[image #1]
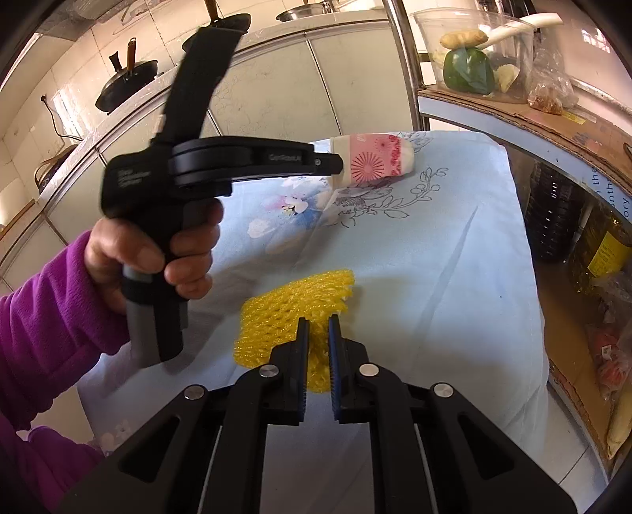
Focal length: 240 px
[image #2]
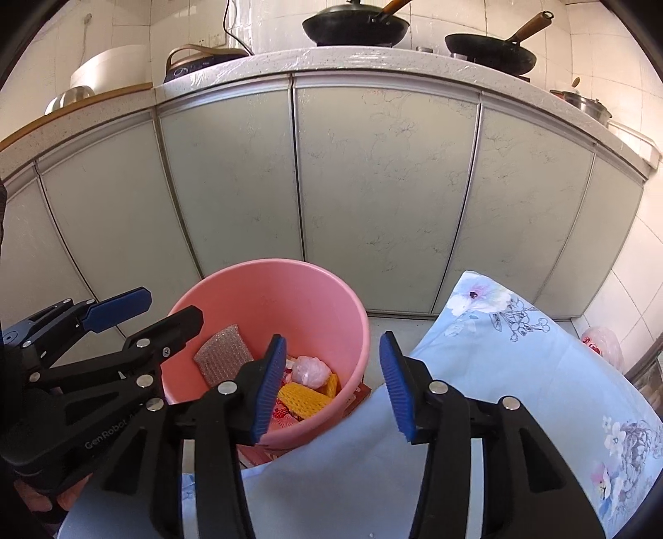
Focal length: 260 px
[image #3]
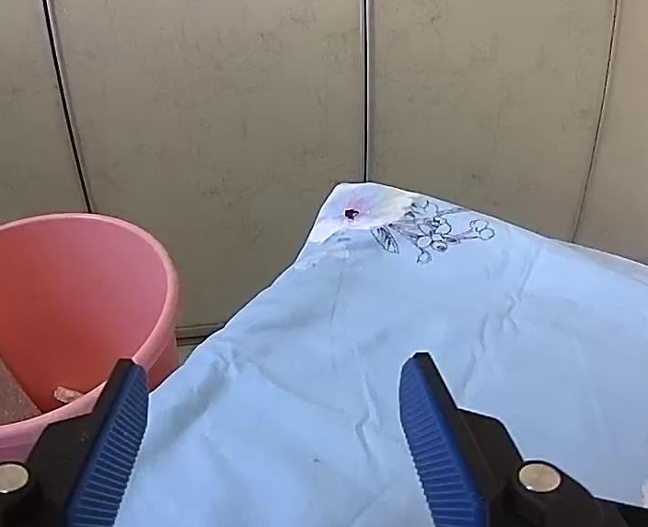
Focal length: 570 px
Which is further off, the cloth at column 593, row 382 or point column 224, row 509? The cloth at column 593, row 382
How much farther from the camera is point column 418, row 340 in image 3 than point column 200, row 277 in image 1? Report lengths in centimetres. 18.9 cm
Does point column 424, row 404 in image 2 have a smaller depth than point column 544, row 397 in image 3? Yes
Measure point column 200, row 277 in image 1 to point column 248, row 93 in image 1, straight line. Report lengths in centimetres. ~74.0 cm
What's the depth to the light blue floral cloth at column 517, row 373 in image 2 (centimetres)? ~19.2 cm
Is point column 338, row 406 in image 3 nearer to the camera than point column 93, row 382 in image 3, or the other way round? Point column 338, row 406 in image 3
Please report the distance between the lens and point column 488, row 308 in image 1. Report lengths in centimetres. ~11.5 cm
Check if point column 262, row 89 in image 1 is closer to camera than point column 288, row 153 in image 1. No
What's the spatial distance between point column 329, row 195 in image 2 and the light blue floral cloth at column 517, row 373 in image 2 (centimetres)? ~51.5 cm
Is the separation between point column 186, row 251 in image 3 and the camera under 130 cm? Yes
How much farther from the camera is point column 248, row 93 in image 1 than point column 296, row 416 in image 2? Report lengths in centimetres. 32.9 cm
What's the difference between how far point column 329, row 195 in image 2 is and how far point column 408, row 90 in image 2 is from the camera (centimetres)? ~18.2 cm
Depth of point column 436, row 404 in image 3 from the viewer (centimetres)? ~10.5 cm
